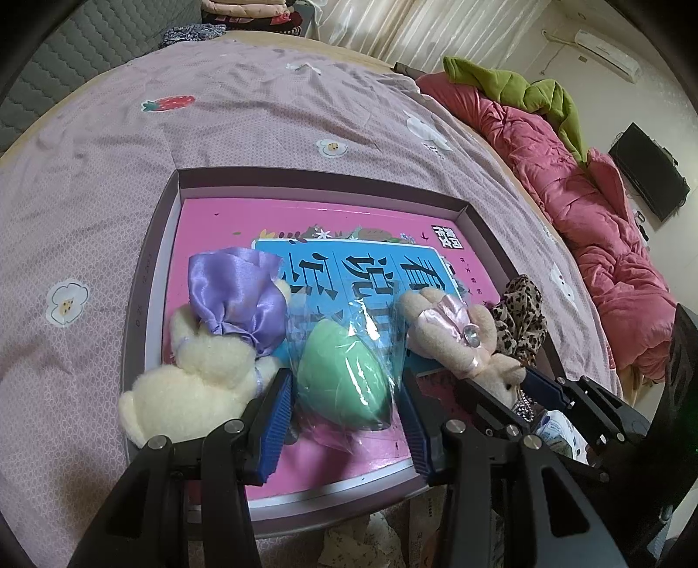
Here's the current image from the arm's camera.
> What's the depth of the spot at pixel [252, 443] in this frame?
about 7.0 centimeters
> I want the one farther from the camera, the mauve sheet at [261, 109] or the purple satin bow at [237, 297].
the mauve sheet
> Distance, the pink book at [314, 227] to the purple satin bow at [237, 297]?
about 11.3 centimeters
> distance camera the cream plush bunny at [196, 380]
about 8.5 centimeters
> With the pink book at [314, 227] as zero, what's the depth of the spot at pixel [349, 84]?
about 22.2 centimeters
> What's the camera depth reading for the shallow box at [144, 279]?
about 11.4 centimeters
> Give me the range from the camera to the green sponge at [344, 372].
about 10.3 centimeters
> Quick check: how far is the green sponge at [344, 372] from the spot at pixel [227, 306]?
about 5.6 centimeters
